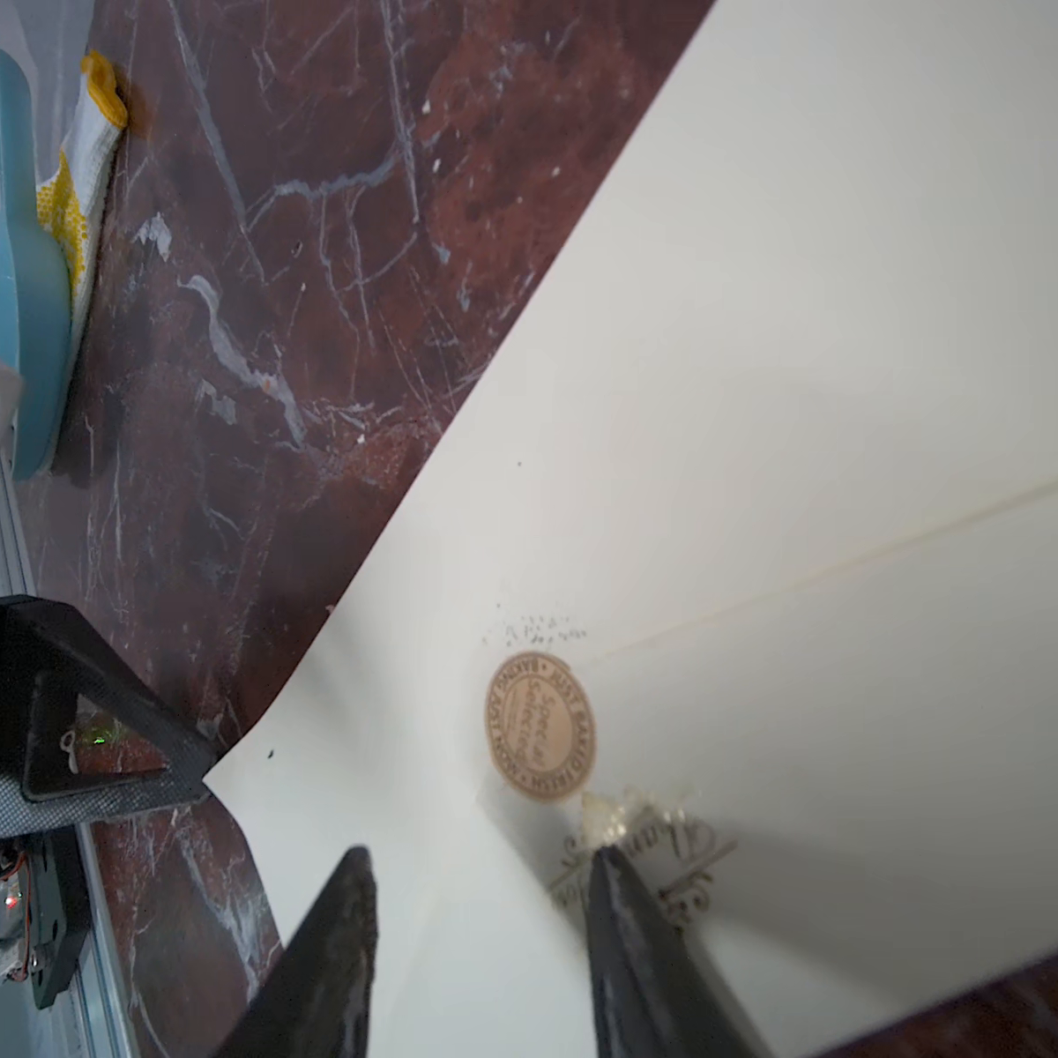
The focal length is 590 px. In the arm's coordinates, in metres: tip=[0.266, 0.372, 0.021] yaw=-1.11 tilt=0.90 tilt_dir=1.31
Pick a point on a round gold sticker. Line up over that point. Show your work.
Round gold sticker: pixel (541, 736)
Spot straight below the gripper: (540, 843)
Offset right in the picture ~ 0.000 m
Offset up in the picture ~ 0.017 m
Picture right, in the arm's axes = (cos(yaw), sin(yaw)) = (cos(-1.11), sin(-1.11)) = (0.445, -0.896)
Picture up, in the arm's axes = (-sin(yaw), cos(yaw)) = (0.896, 0.445)
Move = offset right * picture right + offset up * picture up = 0.000 * (0.445, -0.896) + 0.017 * (0.896, 0.445) = (0.015, 0.008) m
Goal = tip + move = (0.266, 0.372) + (0.015, 0.008) = (0.281, 0.380) m
Distance to move = sqrt(0.015**2 + 0.008**2) = 0.017 m
Already lined up (within 0.02 m)? 0.017 < 0.02, so yes
